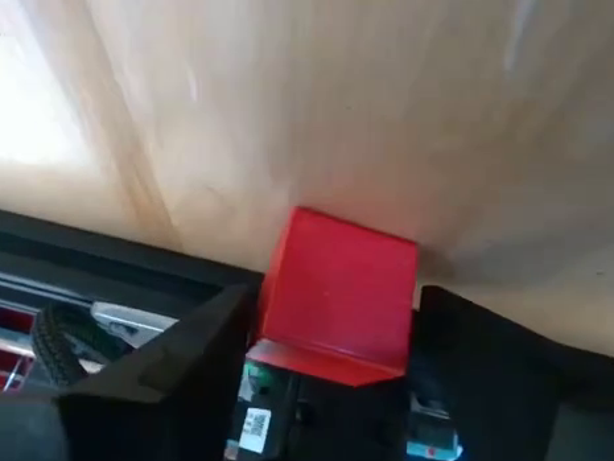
The spot at (457, 278) sits deeper in the scene than the red block @ (340, 297), by 2.4 centimetres.
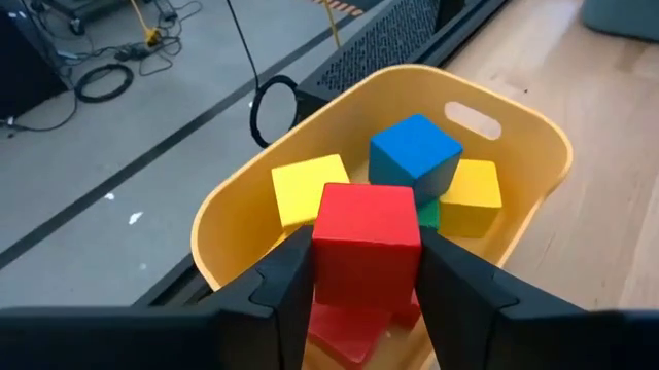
The spot at (251, 16) sits deeper in the scene than the spot at (147, 266), by 98.3 centimetres.
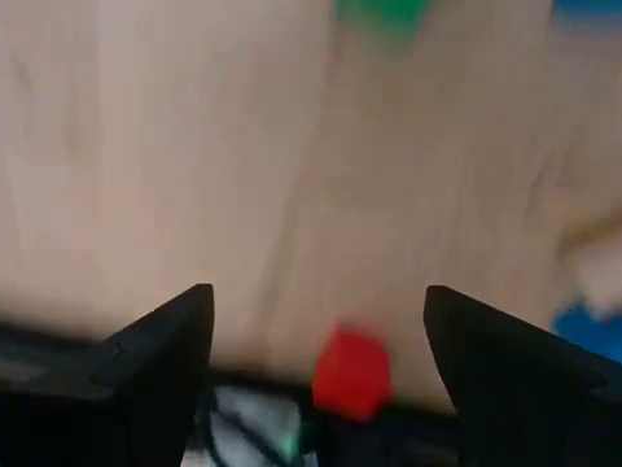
The spot at (8, 254) sits deeper in the scene than the spot at (202, 301), by 11.7 centimetres.
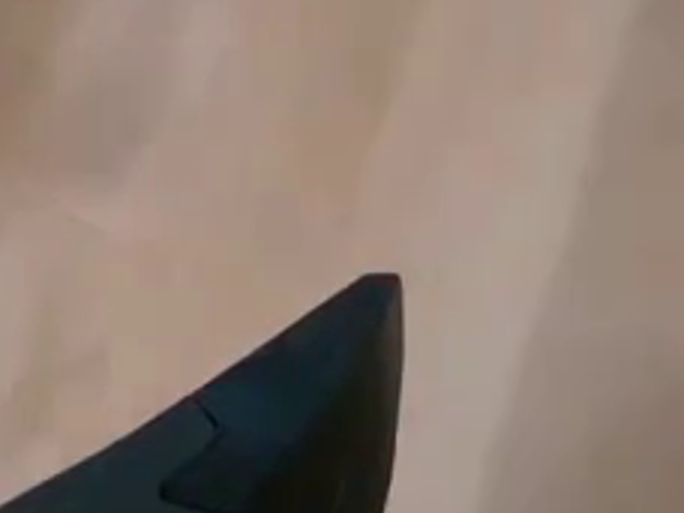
The spot at (553, 130) sits deeper in the scene than the spot at (316, 451), by 11.3 centimetres.
